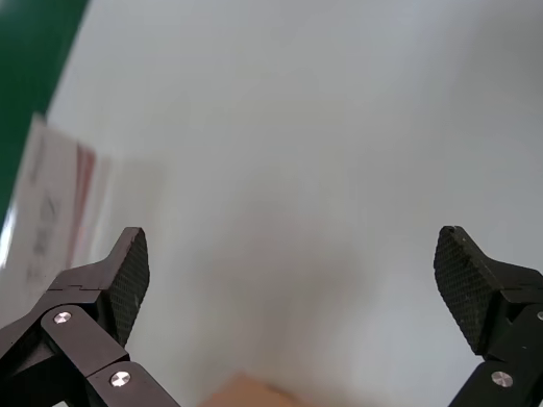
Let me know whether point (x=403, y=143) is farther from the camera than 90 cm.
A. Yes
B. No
B. No
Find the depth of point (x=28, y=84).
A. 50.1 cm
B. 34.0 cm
A. 50.1 cm
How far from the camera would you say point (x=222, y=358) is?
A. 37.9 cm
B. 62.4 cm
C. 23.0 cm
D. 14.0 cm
A. 37.9 cm
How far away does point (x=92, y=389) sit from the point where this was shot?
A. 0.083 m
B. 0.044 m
A. 0.083 m
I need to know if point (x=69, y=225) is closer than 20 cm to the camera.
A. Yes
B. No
B. No
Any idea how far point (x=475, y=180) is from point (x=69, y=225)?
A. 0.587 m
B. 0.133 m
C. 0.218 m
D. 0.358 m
D. 0.358 m
